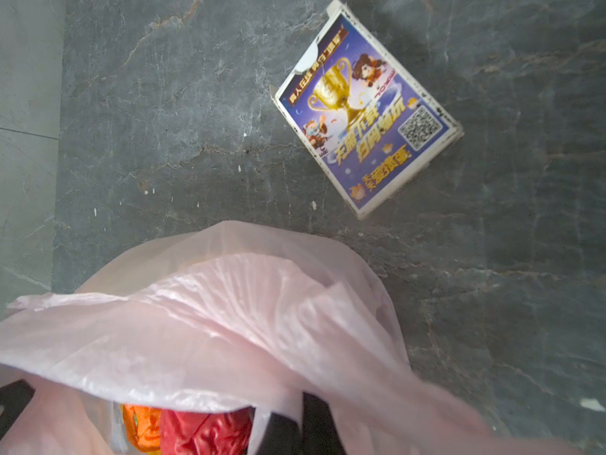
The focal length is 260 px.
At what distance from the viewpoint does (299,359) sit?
0.318 ft

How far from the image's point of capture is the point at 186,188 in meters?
0.238

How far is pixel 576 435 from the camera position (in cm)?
10.9

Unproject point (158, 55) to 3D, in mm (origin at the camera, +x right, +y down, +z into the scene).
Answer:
(-143, -159, 252)

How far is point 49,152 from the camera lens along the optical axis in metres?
0.461

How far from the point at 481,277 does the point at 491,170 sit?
0.048 metres

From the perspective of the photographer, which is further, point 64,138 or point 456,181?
point 64,138

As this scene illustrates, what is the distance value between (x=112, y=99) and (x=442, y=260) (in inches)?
14.97

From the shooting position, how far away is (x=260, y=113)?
0.620 feet

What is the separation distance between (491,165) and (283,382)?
128mm

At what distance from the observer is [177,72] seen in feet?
0.779

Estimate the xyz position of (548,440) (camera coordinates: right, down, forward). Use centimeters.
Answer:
(11.0, 8.9, 11.4)

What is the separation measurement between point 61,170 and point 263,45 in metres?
0.413

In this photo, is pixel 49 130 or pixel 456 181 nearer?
pixel 456 181

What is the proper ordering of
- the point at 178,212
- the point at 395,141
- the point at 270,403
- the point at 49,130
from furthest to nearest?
1. the point at 49,130
2. the point at 178,212
3. the point at 395,141
4. the point at 270,403

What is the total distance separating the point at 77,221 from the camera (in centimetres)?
37.5

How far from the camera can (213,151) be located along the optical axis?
0.217 m
